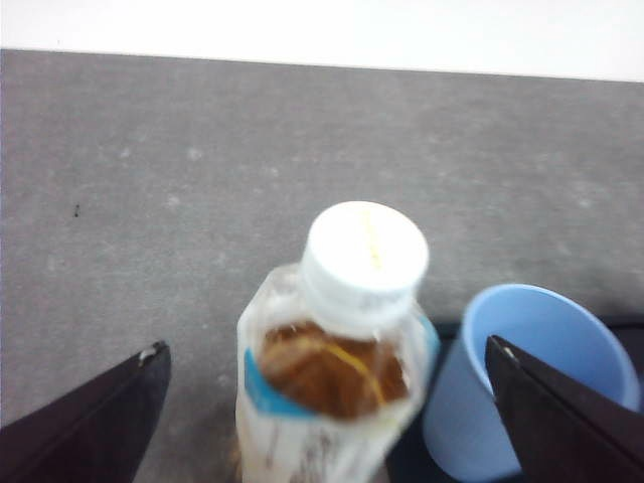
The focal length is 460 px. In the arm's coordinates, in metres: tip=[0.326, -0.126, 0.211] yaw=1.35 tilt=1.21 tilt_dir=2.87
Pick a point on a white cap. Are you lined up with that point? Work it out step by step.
White cap: at (365, 255)
Where the gripper would land, going straight down: (331, 359)
Error right in the picture ~ 0.005 m
Error up in the picture ~ 0.010 m
Picture right, in the arm's axes = (cos(yaw), sin(yaw)) = (cos(1.35), sin(1.35)) = (0.219, 0.976)
Picture up, in the arm's axes = (-sin(yaw), cos(yaw)) = (-0.976, 0.219)
Move = error right * picture right + error up * picture up = 0.005 * (0.219, 0.976) + 0.010 * (-0.976, 0.219) = (-0.009, 0.007) m
New position = tip + move = (0.326, -0.126) + (-0.009, 0.007) = (0.317, -0.119) m
Length of the move = sqrt((-0.009)**2 + 0.007**2) = 0.011 m
Lined up (within 0.02 m)? 0.011 < 0.02, so yes
